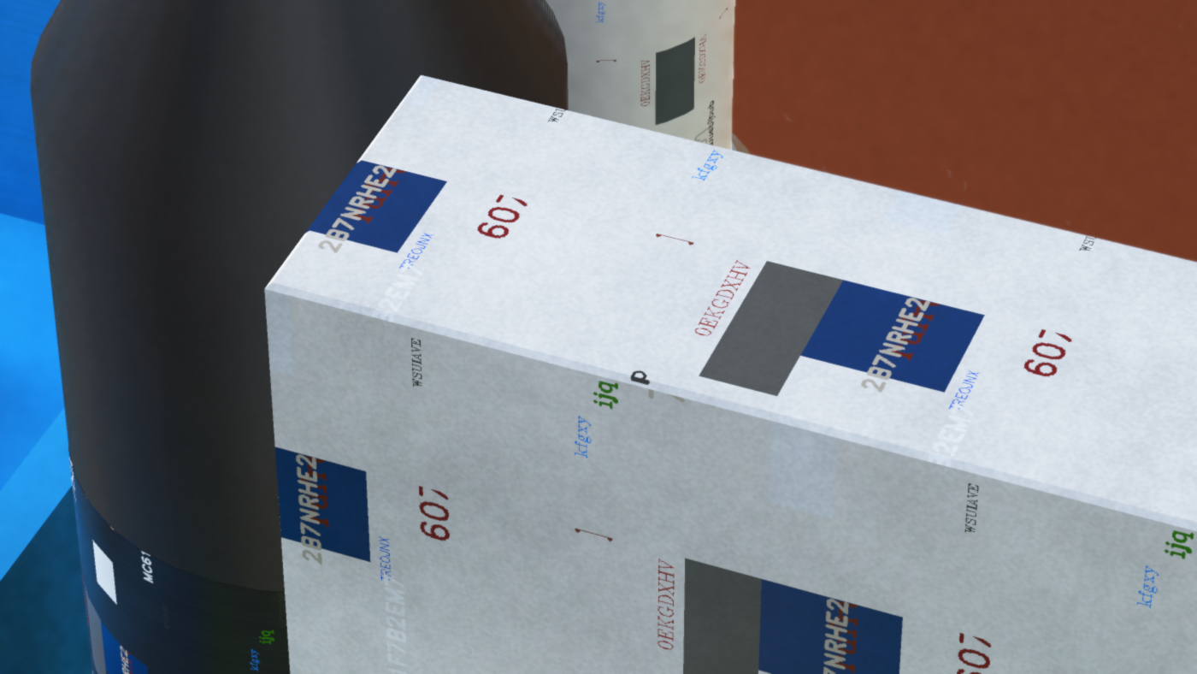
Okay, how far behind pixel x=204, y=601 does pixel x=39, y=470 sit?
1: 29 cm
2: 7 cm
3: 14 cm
3
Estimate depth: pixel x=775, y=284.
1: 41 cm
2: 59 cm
2
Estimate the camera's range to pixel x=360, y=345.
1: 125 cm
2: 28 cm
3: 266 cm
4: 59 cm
4
